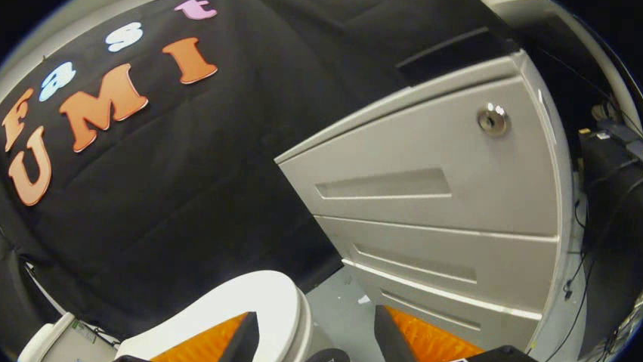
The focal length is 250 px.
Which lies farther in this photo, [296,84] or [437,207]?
[296,84]

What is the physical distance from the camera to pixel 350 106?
116.0 cm

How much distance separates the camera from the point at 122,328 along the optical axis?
0.729m

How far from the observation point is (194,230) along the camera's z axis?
0.892m

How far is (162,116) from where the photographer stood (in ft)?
2.564

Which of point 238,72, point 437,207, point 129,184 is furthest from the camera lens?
point 238,72

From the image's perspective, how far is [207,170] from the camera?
0.896m

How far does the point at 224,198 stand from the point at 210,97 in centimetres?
47.2

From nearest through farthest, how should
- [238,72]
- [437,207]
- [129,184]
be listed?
[437,207], [129,184], [238,72]

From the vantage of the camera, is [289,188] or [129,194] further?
[289,188]

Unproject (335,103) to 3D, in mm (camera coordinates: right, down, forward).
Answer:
(65, -422, 1126)

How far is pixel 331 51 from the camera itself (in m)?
1.021

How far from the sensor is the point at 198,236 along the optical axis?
0.901 m

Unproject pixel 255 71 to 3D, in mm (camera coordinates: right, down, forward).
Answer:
(-274, -546, 940)

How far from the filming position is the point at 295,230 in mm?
1117

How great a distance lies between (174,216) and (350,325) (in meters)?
0.782

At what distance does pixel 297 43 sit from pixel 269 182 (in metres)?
0.771

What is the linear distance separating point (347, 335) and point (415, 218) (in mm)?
505

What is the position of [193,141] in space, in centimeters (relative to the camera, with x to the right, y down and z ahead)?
(-48.7, -18.9, 85.5)

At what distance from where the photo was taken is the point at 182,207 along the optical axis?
859 mm

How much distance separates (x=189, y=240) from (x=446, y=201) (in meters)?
0.974

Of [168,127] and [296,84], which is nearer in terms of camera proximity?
[168,127]

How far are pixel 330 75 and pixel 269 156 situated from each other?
0.541 m
